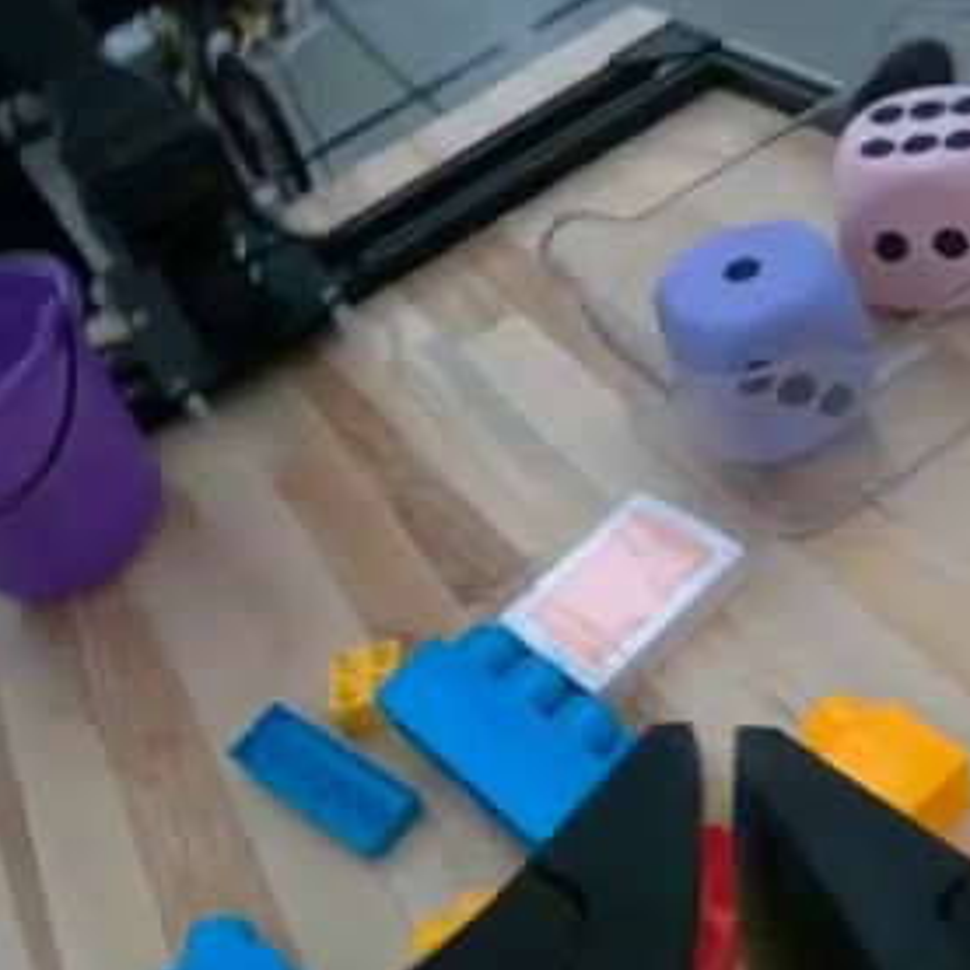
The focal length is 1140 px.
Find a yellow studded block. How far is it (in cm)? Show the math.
Location: (365, 663)
Edges: (365, 646), (365, 733)
Apparent size = 733 - 646 = 87 px
Real size ≈ 3.8 cm
Distance = focal length × real size / apparent size = 1140 × 3.8 / 87 = 49.8 cm
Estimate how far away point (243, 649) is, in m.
0.560
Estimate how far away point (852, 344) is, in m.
0.492
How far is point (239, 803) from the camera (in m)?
0.497
